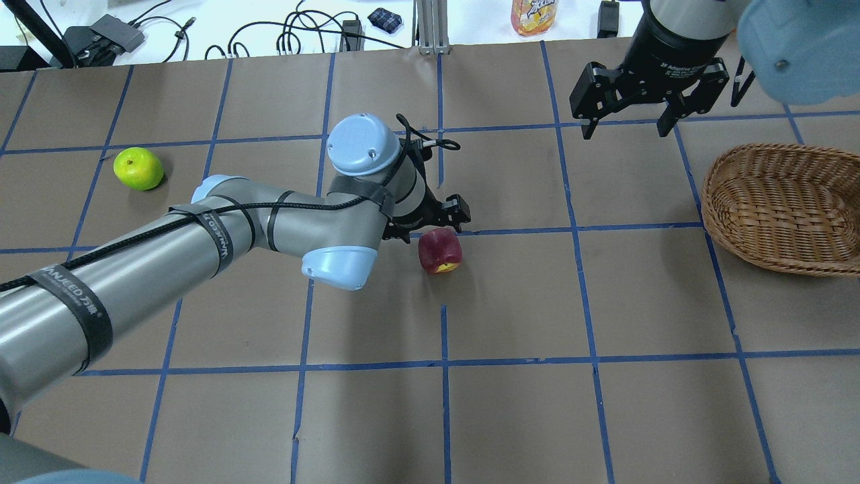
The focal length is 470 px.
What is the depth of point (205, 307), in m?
0.849
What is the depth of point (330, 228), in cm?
51.1
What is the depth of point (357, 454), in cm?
73.7
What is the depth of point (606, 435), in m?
0.726
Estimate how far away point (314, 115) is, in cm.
102.4
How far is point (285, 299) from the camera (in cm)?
84.7
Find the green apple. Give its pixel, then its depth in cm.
(137, 168), 90.5 cm
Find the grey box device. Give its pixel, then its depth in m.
(101, 44), 1.229 m
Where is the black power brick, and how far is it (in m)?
(351, 26), 1.212 m
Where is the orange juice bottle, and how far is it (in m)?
(529, 17), 1.136 m
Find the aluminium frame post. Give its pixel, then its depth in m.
(429, 17), 0.978 m
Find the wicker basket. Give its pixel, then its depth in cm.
(789, 206), 84.9 cm
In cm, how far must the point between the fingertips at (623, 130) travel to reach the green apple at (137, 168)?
86.8
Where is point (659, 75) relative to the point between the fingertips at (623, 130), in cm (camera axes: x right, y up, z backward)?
-2.0, 1.9, 13.2
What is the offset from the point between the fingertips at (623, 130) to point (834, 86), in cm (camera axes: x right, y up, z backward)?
0.5, -4.4, 29.4
